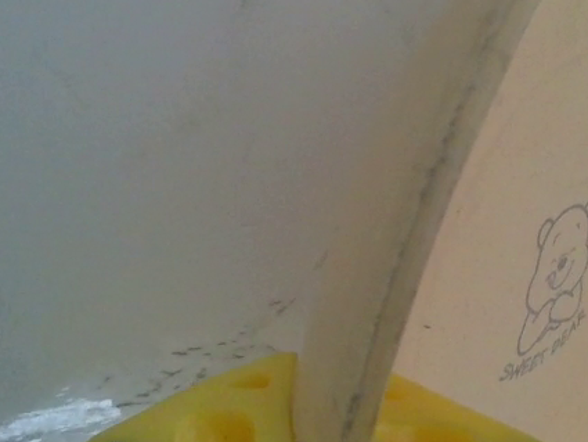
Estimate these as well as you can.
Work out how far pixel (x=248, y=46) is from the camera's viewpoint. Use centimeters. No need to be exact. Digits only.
10
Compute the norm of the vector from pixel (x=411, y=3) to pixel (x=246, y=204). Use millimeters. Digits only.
58
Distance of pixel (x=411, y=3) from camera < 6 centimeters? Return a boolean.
false
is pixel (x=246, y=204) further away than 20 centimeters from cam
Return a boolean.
false
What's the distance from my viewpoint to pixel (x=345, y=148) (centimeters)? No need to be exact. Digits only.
12
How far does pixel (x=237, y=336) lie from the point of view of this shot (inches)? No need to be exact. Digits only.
4
